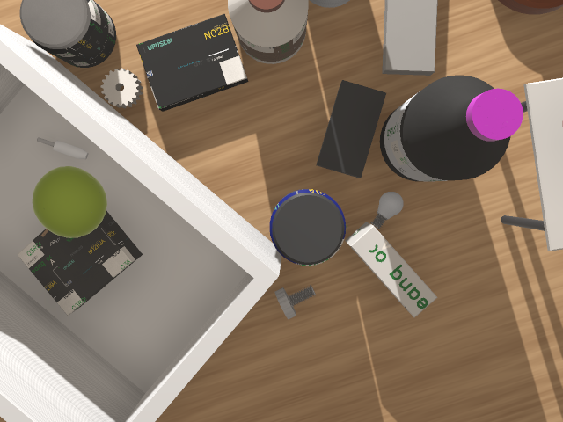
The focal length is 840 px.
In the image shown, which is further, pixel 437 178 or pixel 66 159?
pixel 66 159

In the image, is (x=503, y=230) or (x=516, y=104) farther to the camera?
(x=503, y=230)

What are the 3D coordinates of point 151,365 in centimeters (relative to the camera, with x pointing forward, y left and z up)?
(80.2, 12.3, -14.7)

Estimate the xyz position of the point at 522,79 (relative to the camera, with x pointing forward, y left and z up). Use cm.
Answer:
(79.3, -22.6, 12.4)

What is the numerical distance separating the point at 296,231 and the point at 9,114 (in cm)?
32.0

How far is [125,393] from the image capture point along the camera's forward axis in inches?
30.08

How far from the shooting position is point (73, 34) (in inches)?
27.05

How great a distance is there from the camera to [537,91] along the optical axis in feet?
1.963

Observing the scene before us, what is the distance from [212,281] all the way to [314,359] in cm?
12.2

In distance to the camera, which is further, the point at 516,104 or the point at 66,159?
the point at 66,159

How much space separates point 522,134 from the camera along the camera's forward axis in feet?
2.606

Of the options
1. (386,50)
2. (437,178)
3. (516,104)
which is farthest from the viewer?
(386,50)

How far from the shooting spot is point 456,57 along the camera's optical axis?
0.793m

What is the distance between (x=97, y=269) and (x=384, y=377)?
288 millimetres

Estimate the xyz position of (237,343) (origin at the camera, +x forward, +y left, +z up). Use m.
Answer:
(0.804, 0.042, -0.126)

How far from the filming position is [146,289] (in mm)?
800

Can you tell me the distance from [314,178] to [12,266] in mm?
299

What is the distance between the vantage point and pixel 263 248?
67.9cm

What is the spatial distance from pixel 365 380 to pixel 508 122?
1.242ft

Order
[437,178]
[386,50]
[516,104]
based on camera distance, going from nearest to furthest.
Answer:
1. [516,104]
2. [437,178]
3. [386,50]

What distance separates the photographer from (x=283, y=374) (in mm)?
804

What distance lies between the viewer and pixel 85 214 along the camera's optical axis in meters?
0.693

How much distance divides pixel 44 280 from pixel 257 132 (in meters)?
0.240
